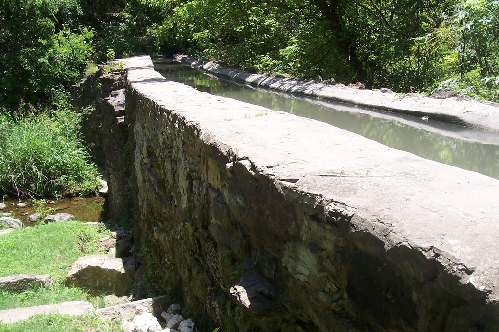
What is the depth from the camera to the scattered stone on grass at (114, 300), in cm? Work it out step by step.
Opposite edges: (103, 302), (127, 297)
Real size across the view ≈ 30.3 cm
Apparent size = √((127 − 103)² + (302 − 297)²) = 25 px
Focal length ≈ 450 px
Distance from the camera = focal length × real size / apparent size = 450 × 30.3 / 25 = 545.4 cm
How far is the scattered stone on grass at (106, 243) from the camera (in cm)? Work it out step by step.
Opposite edges: (98, 243), (116, 243)
Real size across the view ≈ 30.7 cm
Apparent size = 116 − 98 = 18 px
Distance from the camera = focal length × real size / apparent size = 450 × 30.7 / 18 = 767.5 cm
